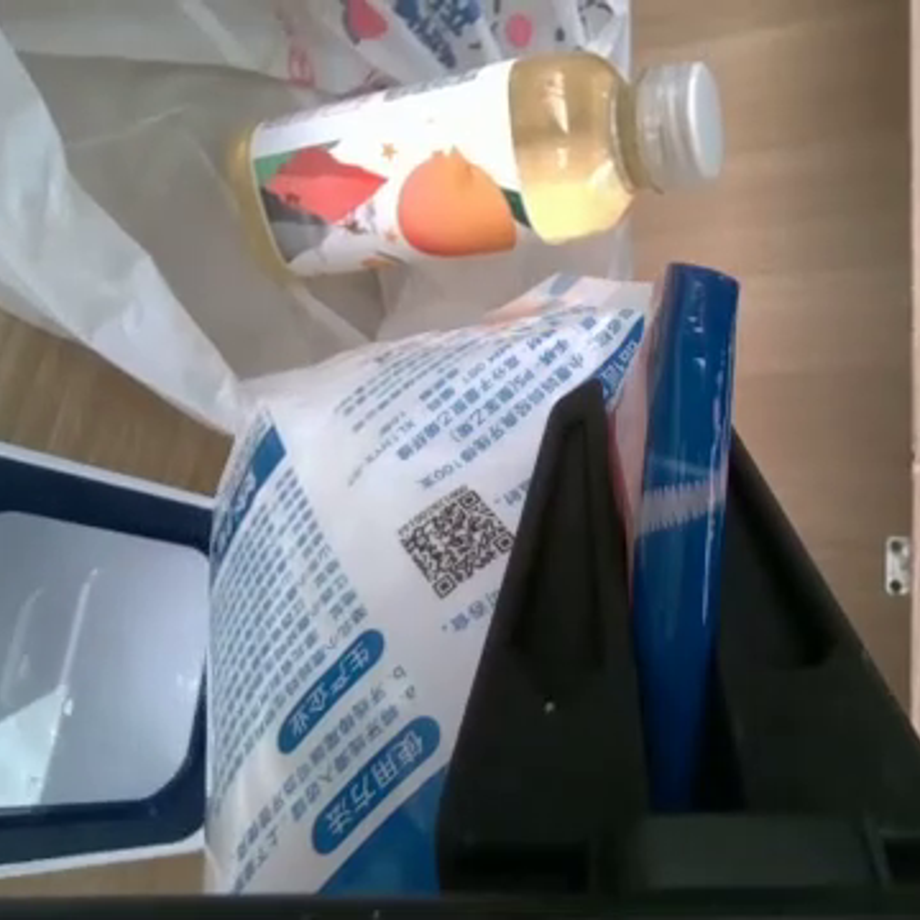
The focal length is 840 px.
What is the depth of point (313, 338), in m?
0.350
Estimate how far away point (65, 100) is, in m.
0.249
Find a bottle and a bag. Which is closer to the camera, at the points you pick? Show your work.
Bottle: pixel (491, 157), depth ≈ 27.4 cm
Bag: pixel (8, 131), depth ≈ 17.2 cm
Comparison: 17.2 < 27.4
Closer to the camera: bag
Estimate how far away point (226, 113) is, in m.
0.308
